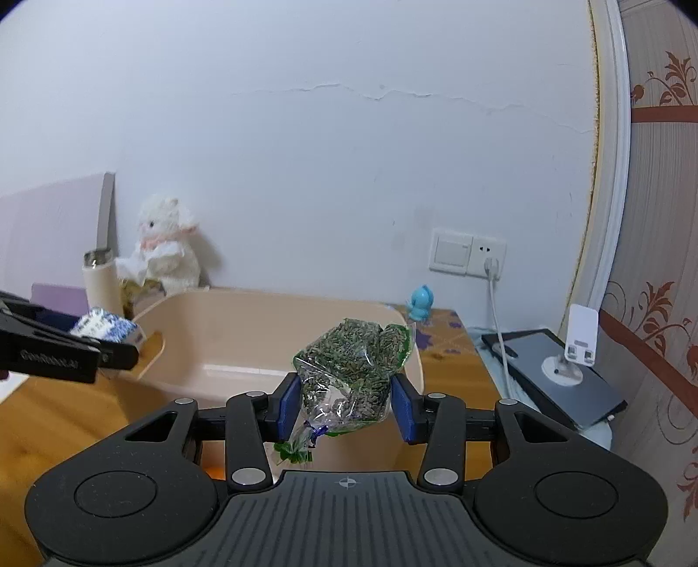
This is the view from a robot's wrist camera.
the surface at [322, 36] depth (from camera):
49.8 cm
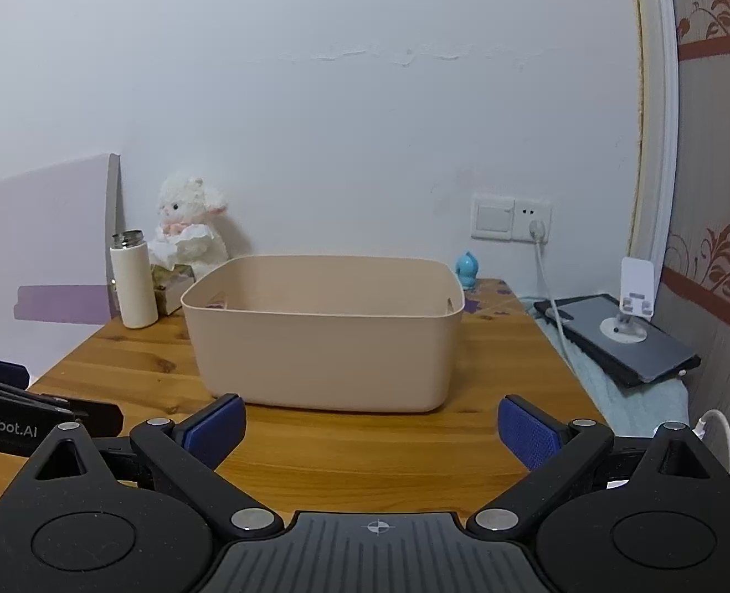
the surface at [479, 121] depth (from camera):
75.3 cm
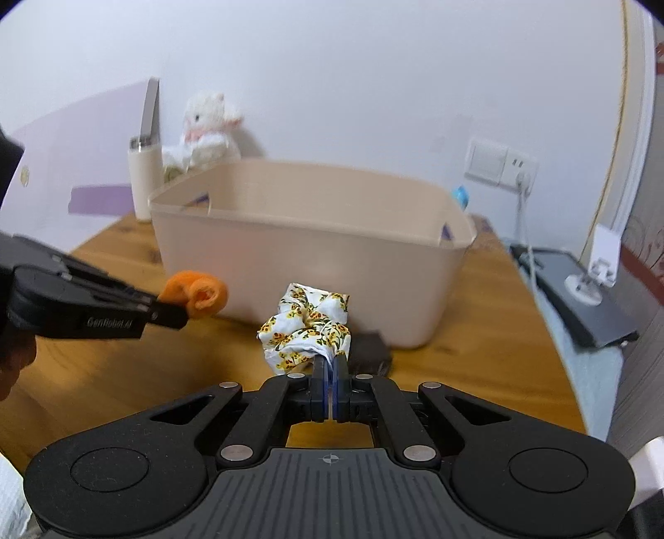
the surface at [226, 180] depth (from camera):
38.4 cm
